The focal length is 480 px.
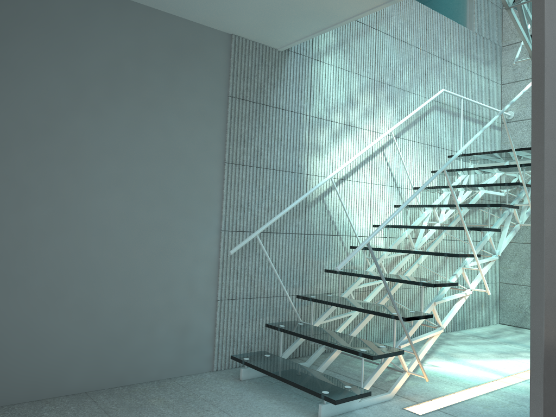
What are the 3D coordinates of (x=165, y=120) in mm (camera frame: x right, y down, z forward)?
(-616, -393, 2645)

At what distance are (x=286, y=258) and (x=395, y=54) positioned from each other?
1945 mm

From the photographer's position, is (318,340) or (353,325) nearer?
(318,340)

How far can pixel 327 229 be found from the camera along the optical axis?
336 cm

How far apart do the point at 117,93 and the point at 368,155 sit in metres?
1.93

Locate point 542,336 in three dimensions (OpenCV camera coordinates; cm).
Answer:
(55, 30, 101)

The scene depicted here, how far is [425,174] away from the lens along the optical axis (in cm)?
410

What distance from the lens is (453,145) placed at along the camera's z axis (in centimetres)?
438

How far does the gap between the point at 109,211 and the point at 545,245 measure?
2.01 m

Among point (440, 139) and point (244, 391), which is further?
point (440, 139)

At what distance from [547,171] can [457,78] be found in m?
3.73

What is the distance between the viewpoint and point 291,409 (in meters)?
2.24

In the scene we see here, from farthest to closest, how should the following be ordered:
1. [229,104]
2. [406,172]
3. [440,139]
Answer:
[440,139] > [406,172] > [229,104]

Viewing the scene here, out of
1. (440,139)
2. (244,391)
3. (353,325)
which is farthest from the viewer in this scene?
(440,139)

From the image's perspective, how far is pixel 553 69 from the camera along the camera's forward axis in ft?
3.53

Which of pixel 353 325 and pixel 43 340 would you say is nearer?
pixel 43 340

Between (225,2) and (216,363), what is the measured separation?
6.56 ft

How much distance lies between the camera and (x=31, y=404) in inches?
84.6

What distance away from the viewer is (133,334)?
2.49 m

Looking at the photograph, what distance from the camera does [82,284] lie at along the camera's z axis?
2.35 metres

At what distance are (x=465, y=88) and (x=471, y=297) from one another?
196cm

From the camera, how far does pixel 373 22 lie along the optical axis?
12.3 ft

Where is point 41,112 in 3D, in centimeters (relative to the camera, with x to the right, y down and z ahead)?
(-111, -37, 226)
